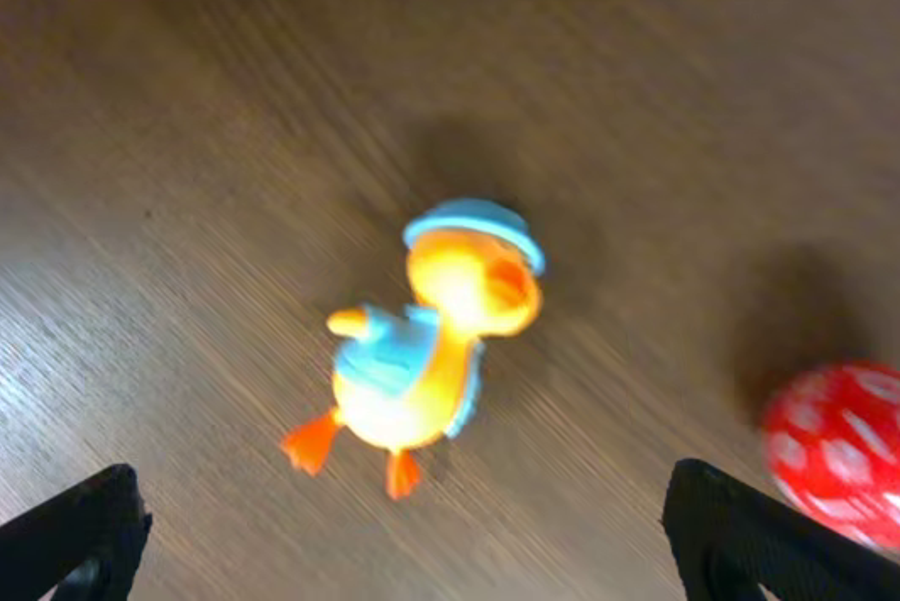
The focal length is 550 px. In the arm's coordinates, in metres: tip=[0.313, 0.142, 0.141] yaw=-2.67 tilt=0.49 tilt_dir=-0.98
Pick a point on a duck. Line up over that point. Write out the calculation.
Duck: pixel (406, 358)
Going straight down, the gripper lands at: (427, 399)
Offset right in the image ~ -0.007 m
Offset up in the image ~ 0.015 m
Image right, in the arm's axes = (cos(yaw), sin(yaw)) = (cos(-2.67), sin(-2.67)) = (-0.891, -0.454)
Image up, in the arm's axes = (-sin(yaw), cos(yaw)) = (0.454, -0.891)
Move = offset right * image right + offset up * image up = -0.007 * (-0.891, -0.454) + 0.015 * (0.454, -0.891) = (0.013, -0.010) m
Target = tip + move = (0.313, 0.142) + (0.013, -0.010) = (0.326, 0.132) m
Length of the move = sqrt(0.013**2 + (-0.010)**2) = 0.016 m
Lined up before the move (within 0.02 m)? 0.016 < 0.02, so yes
